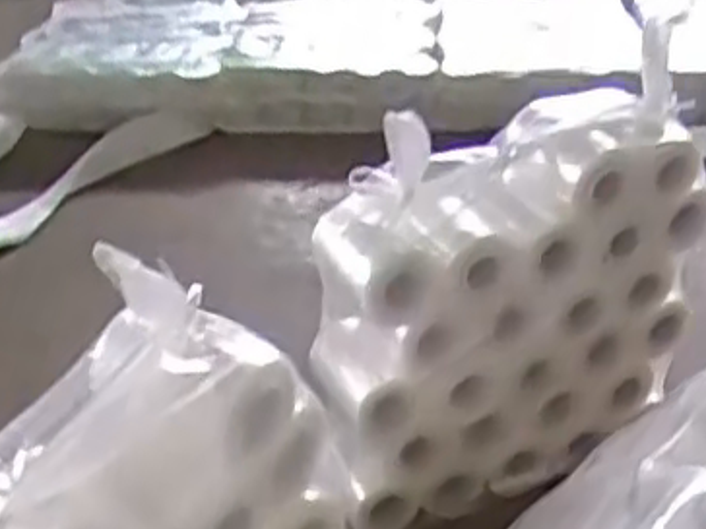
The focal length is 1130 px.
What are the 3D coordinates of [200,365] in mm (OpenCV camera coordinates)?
(-87, 58, 653)

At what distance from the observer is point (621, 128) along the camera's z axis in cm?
96.6

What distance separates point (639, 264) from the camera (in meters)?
1.045

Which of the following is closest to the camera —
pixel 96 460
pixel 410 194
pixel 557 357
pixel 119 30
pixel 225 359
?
pixel 96 460

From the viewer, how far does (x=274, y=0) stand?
2.187 m

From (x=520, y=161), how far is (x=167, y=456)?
45.1 centimetres

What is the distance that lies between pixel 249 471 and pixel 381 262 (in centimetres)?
32.5

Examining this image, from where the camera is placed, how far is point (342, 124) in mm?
2130

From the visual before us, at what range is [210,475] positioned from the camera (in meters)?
0.655

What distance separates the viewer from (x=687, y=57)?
1755 mm

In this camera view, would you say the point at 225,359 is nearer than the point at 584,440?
Yes

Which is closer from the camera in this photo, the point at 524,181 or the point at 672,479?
the point at 672,479

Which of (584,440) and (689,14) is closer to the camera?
(584,440)

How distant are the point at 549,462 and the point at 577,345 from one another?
138 mm

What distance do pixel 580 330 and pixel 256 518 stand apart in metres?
0.468

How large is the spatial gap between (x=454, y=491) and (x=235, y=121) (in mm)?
967

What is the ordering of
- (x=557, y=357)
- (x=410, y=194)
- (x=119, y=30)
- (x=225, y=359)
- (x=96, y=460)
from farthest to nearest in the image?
(x=119, y=30) → (x=557, y=357) → (x=410, y=194) → (x=225, y=359) → (x=96, y=460)

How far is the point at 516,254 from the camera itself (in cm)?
99.5

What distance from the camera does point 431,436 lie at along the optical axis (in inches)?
42.14

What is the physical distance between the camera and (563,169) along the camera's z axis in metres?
0.970

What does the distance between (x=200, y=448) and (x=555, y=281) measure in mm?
471

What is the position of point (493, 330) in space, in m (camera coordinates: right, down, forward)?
(0.126, 0.059, 1.003)

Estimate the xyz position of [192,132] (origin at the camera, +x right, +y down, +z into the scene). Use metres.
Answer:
(-0.273, -0.226, 1.952)
